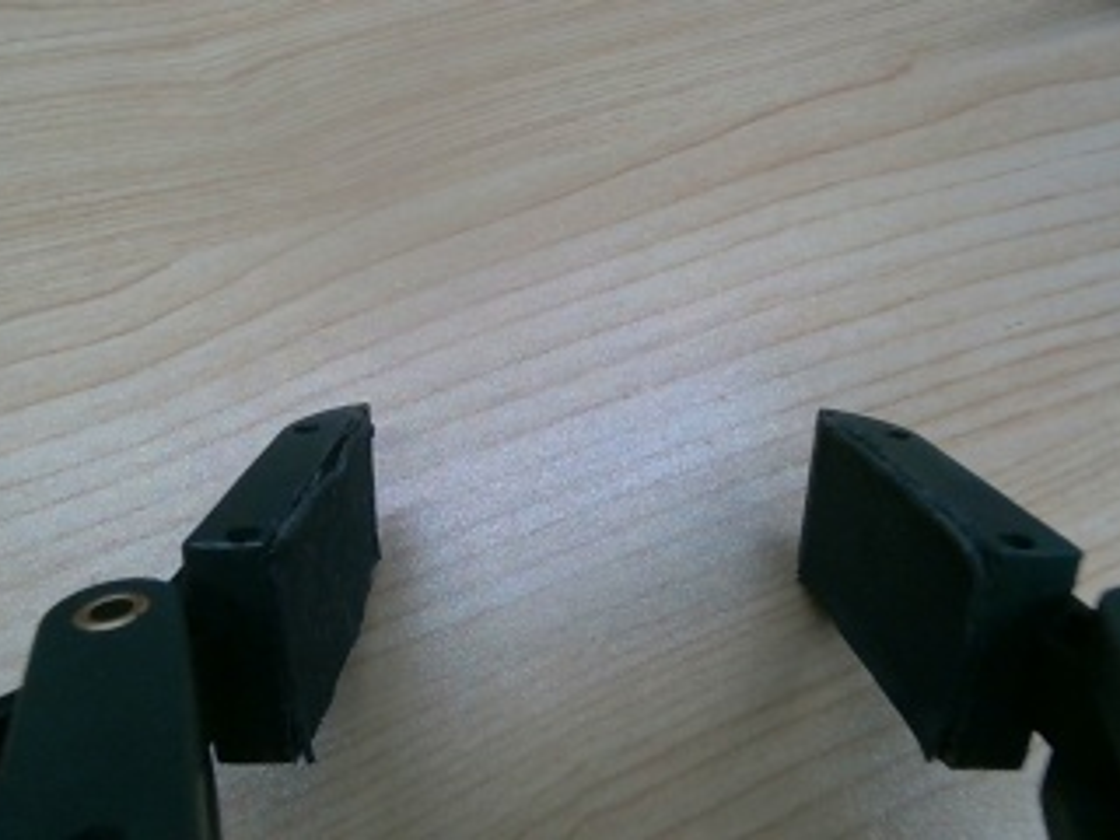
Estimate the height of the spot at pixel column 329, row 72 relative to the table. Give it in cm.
Its height is 0.0 centimetres.
